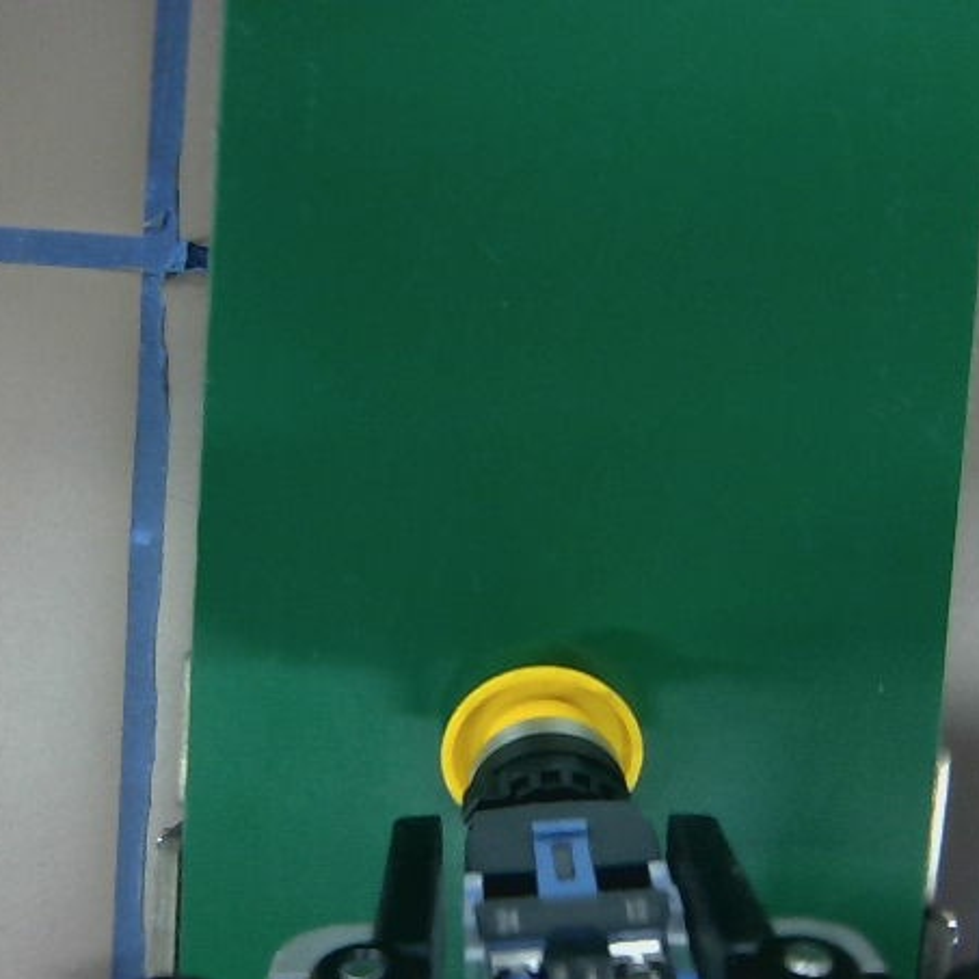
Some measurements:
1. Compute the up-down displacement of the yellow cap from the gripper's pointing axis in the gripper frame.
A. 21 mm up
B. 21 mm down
A. 21 mm up
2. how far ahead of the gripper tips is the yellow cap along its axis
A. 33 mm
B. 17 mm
A. 33 mm
